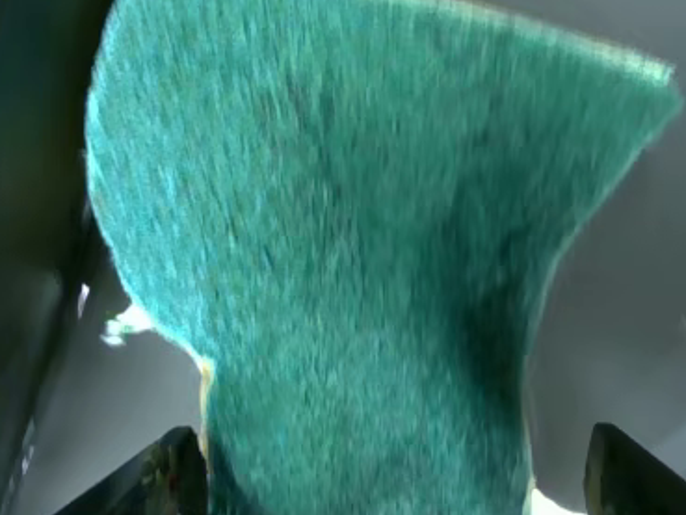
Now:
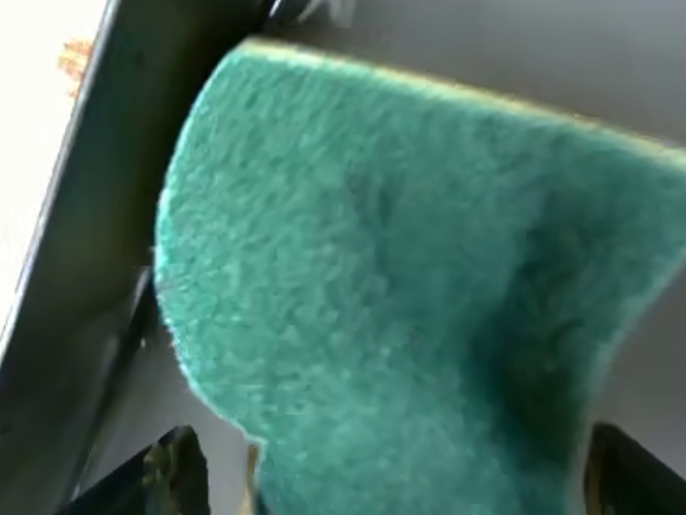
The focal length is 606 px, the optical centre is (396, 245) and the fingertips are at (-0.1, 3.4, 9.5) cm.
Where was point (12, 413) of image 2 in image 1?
out of view
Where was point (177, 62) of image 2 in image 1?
out of view
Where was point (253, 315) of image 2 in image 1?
[192, 223]
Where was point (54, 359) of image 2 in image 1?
out of view
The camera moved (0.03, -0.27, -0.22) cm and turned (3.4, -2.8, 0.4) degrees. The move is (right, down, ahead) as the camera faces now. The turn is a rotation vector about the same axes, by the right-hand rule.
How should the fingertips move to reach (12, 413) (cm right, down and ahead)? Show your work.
Same point in image 1: out of view, so can't triangulate
Estimated depth ≈ 8.2 cm
Right of the camera = (x - centre x) * depth / focal length = (12 - 396) * 8.2 / 606 = -5.2 cm
Down from the camera = (y - centre y) * depth / focal length = (413 - 245) * 8.2 / 606 = 2.3 cm
From the fingertips = (right, down, depth) - fingertips = (-5.2, 2.3, 8.2) - (-0.1, 3.4, 9.5) = (-5.1, -1.1, -1.3) cm
Between the fingers? no
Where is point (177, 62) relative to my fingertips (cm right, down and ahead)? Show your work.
Same point in image 1: out of view, so can't triangulate
Estimated depth ≈ 7.9 cm
Right of the camera = (x - centre x) * depth / focal length = (177 - 396) * 7.9 / 606 = -2.9 cm
Down from the camera = (y - centre y) * depth / focal length = (62 - 245) * 7.9 / 606 = -2.4 cm
From the fingertips = (right, down, depth) - fingertips = (-2.9, -2.4, 7.9) - (-0.1, 3.4, 9.5) = (-2.8, -5.8, -1.6) cm
Between the fingers? no
